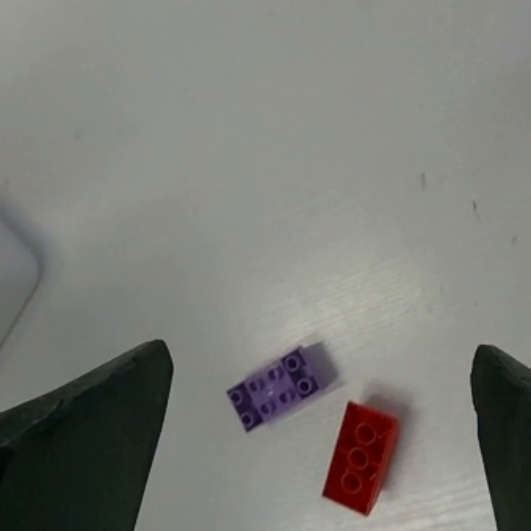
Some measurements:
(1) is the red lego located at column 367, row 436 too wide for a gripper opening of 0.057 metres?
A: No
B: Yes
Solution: A
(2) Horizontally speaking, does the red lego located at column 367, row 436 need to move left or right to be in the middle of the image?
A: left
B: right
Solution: A
